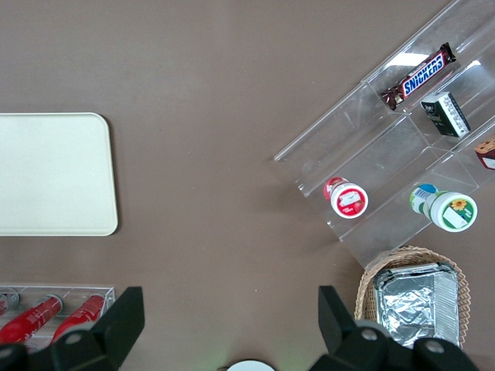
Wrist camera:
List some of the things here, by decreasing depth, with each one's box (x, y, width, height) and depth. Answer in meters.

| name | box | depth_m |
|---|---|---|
| wicker basket | [354, 246, 116, 101] | 0.610 |
| clear plastic organizer | [275, 0, 220, 267] | 0.591 |
| red white container | [323, 177, 46, 42] | 0.428 |

